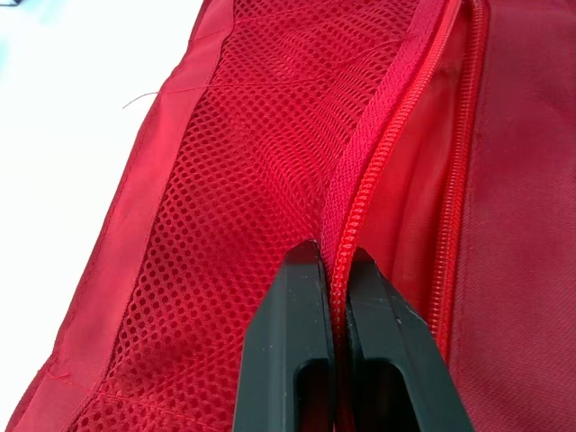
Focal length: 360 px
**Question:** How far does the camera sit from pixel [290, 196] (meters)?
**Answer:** 0.116 m

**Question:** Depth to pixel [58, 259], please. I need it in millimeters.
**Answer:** 164 mm

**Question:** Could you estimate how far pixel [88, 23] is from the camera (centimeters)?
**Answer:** 25.9 cm

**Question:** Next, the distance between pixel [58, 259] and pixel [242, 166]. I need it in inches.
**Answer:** 4.1 in

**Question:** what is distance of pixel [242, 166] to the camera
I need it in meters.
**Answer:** 0.129 m

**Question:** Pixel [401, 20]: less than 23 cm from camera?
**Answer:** yes

